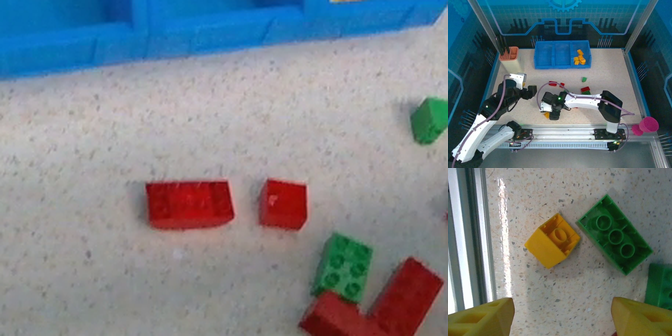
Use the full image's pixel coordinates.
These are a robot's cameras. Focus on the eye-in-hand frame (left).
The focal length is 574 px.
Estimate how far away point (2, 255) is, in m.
0.390
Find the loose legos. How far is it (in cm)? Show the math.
Pixel: (407, 300)
Edge pixels: (385, 284), (427, 312)
Apparent size = √((427 - 385)² + (312 - 284)²) = 50 px
Real size ≈ 3.5 cm
Depth = focal length × real size / apparent size = 574 × 3.5 / 50 = 40.2 cm
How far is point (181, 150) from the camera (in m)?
0.464
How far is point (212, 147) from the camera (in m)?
0.472
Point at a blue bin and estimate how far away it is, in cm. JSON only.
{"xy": [122, 41], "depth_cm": 44.7}
